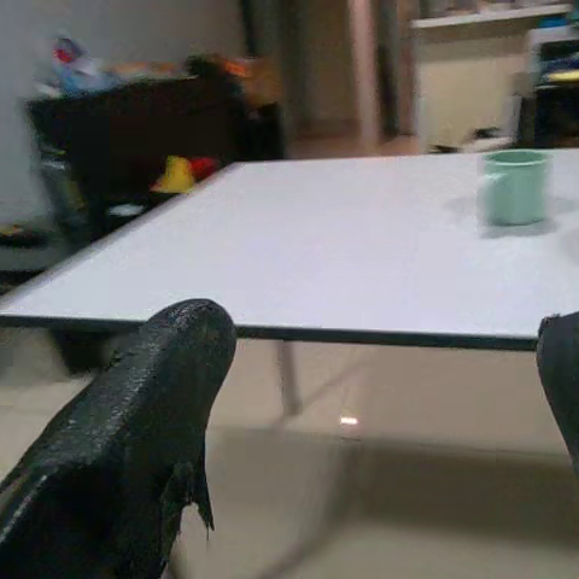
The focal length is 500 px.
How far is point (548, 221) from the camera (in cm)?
57.9
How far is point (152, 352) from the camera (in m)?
0.074
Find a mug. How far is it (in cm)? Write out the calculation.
Pixel: (514, 181)
Edges: (481, 187), (545, 187)
Apparent span = 545 - 481 = 64 px
True span ≈ 7.0 cm
Distance from the camera = focal length × true span / apparent span = 500 × 7.0 / 64 = 54.7 cm
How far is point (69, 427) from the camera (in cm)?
6.1
